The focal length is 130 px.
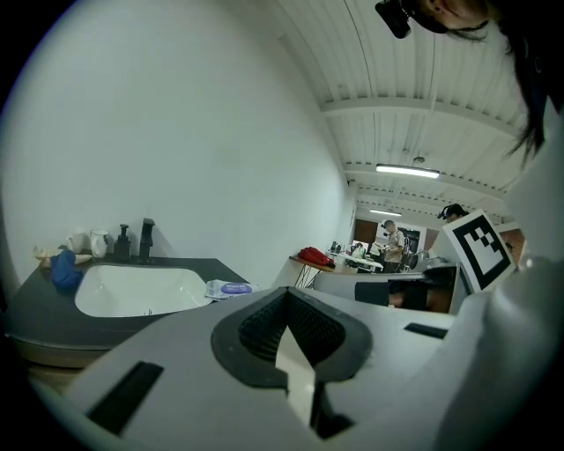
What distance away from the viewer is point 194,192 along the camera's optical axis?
591 millimetres

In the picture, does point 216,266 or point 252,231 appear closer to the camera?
point 216,266

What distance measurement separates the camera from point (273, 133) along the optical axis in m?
0.95

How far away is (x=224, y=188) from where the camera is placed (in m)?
0.72

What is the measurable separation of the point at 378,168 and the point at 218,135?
8.751ft

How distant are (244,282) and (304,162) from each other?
1.36 meters

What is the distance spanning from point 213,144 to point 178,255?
608 mm

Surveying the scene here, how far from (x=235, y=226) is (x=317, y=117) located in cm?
185.7

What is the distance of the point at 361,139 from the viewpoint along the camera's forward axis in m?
2.09

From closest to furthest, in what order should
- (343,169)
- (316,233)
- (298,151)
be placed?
1. (298,151)
2. (316,233)
3. (343,169)

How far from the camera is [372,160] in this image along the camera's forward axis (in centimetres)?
259.0

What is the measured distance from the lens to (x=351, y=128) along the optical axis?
1.90 m

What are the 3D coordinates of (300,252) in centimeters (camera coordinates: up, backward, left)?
(-34.8, -159.4, -21.0)

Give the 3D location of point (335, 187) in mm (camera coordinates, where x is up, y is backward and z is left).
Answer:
(776, -2635, -1101)

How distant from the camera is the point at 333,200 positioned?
8.671ft

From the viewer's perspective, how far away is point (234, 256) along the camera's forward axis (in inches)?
34.14

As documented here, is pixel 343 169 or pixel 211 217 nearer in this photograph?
pixel 211 217

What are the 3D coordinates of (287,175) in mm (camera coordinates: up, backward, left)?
(454, -1203, -45)

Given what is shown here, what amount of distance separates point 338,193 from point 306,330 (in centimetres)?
325.5

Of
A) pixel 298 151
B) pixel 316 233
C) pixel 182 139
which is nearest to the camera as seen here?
pixel 182 139

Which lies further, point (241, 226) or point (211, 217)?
point (241, 226)

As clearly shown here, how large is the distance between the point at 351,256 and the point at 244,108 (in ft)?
10.27

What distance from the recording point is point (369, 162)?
8.870 ft
